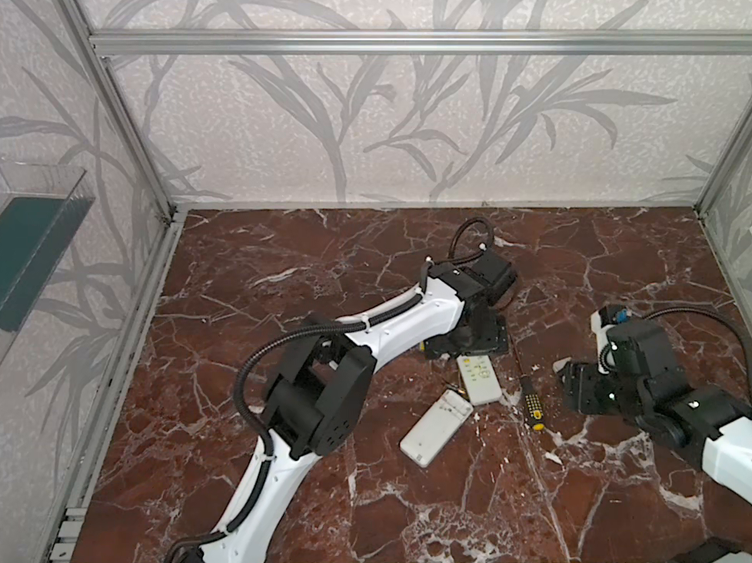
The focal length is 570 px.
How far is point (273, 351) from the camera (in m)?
0.539
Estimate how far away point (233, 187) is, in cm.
125.6
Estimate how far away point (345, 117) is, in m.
1.119
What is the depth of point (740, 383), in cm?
98.0
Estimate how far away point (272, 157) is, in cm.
119.3
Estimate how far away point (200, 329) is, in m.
1.055
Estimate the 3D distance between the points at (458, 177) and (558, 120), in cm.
24.1
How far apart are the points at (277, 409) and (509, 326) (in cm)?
55.8
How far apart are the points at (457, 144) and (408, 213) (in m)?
0.188
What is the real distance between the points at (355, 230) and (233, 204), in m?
0.298
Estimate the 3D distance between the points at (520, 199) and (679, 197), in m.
0.361
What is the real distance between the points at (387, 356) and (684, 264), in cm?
79.3
